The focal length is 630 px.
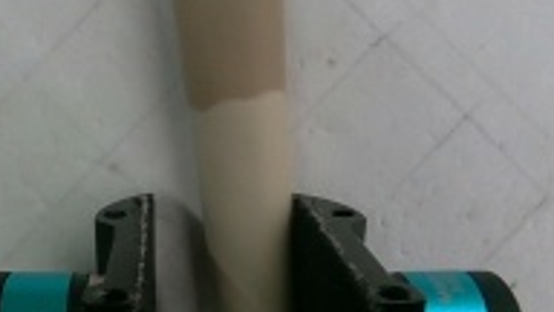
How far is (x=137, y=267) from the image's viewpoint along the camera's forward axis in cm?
7.1

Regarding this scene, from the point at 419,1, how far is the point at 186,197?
5.1 cm

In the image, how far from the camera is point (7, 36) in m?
0.10

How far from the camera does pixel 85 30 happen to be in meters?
0.10

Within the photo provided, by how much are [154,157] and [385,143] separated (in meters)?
0.04

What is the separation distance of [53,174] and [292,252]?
42mm

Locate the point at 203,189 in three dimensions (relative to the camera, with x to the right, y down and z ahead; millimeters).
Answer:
(-12, 5, 102)

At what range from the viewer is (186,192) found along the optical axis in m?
0.10

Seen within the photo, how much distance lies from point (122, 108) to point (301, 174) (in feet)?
0.10

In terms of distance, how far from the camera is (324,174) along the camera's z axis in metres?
0.11

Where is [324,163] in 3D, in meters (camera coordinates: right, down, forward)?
(0.007, 0.001, 0.108)

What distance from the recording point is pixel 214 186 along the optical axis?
0.10m

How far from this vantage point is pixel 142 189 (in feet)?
0.34

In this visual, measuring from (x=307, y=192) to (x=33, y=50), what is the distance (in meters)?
0.05

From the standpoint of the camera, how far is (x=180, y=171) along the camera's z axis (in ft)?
0.34

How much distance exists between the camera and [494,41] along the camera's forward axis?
11.4 cm

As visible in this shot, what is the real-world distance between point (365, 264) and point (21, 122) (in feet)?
0.20

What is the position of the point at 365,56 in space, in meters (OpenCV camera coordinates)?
(0.014, -0.016, 0.111)
